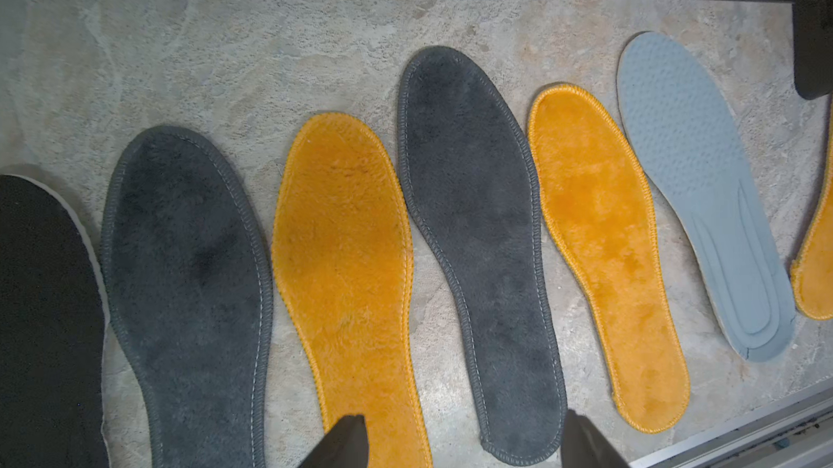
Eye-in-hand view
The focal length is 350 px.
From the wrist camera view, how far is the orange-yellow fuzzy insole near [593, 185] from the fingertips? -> 18.9 centimeters
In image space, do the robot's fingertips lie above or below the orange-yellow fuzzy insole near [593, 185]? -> below
